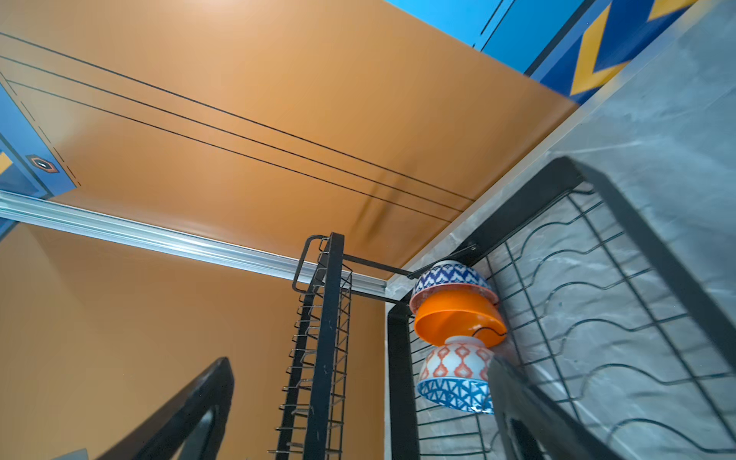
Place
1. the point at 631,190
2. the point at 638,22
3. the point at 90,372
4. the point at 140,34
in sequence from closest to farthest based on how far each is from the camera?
the point at 631,190, the point at 638,22, the point at 140,34, the point at 90,372

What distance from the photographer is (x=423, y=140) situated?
0.40m

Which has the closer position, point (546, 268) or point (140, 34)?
point (546, 268)

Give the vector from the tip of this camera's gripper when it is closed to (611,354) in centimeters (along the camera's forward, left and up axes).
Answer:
(13.7, -22.9, -6.0)

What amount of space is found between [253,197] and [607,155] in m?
0.56

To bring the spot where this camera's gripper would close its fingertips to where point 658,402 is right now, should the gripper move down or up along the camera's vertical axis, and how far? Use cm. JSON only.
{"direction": "down", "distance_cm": 7.9}

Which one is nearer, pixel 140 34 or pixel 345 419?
pixel 140 34

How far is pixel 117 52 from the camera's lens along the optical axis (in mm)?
333

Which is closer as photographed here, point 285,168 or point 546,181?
point 546,181

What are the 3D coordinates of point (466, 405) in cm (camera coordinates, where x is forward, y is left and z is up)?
(32.4, -13.5, -21.5)

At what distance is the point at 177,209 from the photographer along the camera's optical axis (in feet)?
1.93

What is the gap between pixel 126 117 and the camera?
40.8cm

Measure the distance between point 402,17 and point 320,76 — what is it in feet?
0.39

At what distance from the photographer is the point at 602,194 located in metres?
0.21

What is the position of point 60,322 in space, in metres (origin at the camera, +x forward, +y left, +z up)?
(0.525, 0.609, -0.190)

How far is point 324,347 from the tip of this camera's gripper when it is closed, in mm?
172

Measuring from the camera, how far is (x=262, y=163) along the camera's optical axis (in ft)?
1.52

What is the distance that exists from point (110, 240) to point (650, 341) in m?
0.94

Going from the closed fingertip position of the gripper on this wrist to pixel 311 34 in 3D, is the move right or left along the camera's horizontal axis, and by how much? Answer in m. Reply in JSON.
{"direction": "left", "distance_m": 0.054}

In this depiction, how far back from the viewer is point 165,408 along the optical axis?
2.75 inches

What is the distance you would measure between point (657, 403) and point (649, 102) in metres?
0.26

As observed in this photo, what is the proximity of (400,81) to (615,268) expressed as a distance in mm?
299

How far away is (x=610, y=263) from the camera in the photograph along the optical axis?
0.24 m

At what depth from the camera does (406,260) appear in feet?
2.29

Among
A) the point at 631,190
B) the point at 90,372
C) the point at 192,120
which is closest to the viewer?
the point at 631,190

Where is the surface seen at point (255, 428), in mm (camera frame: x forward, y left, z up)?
(552, 220, -412)

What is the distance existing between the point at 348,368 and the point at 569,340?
1.743 feet
